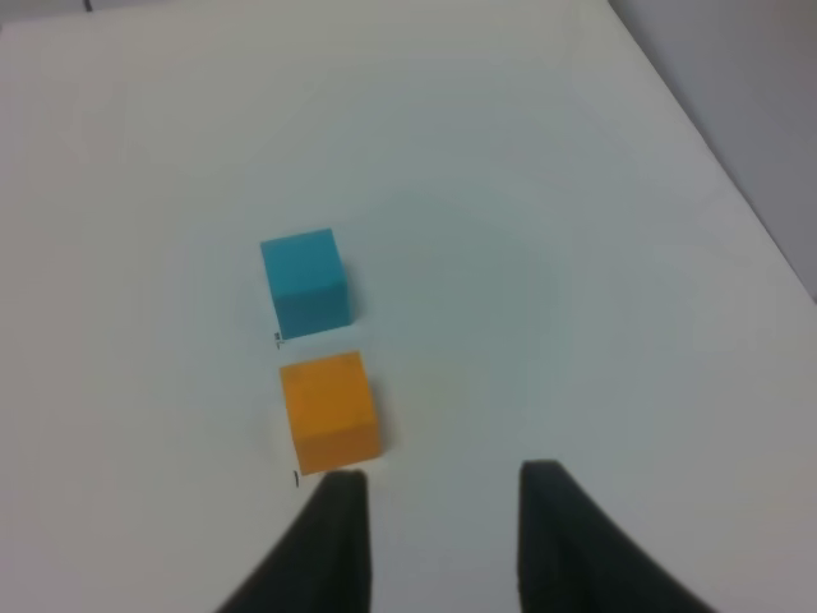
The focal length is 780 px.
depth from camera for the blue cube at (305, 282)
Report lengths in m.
0.416 meters.
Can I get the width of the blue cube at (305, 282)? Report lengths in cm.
4.1 centimeters.
